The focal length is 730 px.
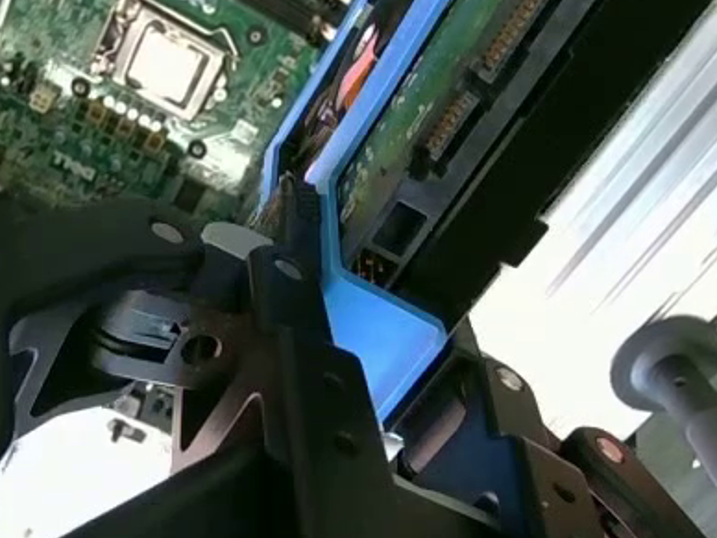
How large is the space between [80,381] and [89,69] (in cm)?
35.2

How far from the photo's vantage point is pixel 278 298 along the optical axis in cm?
10.7

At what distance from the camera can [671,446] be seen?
5.813 ft

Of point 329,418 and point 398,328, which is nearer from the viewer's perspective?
point 329,418

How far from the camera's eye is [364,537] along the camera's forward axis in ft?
0.230

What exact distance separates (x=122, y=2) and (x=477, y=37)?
0.320 m

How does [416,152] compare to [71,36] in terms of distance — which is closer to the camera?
[416,152]

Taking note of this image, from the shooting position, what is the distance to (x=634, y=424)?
57.5 centimetres

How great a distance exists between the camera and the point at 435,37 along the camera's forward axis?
0.143m

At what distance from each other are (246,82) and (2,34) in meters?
0.138

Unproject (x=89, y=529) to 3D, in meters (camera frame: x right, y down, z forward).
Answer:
(-0.024, 0.024, 0.063)

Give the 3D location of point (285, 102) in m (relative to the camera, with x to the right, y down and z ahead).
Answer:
(-0.043, -0.095, 0.425)

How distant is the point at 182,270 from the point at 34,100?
13.83 inches

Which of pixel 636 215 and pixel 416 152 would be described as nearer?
pixel 416 152

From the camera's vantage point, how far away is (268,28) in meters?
0.405

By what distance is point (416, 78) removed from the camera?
0.145 meters

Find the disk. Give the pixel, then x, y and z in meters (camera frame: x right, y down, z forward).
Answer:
(457, 73), at (0.017, -0.033, 0.128)

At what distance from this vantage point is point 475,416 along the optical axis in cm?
11.8
